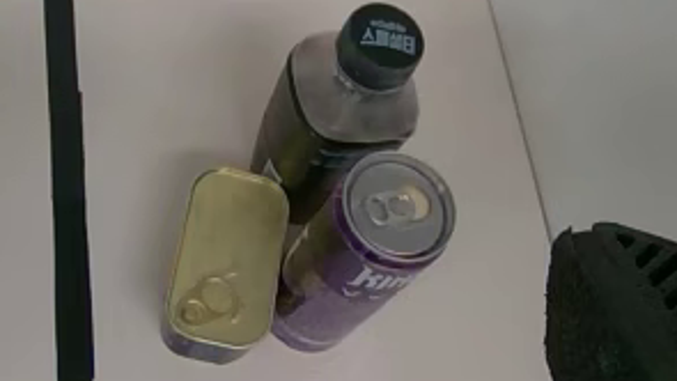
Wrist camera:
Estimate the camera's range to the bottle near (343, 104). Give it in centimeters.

44.7

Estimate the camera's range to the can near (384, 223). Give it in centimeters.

40.0

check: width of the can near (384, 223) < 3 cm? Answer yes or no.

No

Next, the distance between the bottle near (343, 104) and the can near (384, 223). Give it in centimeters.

7.6

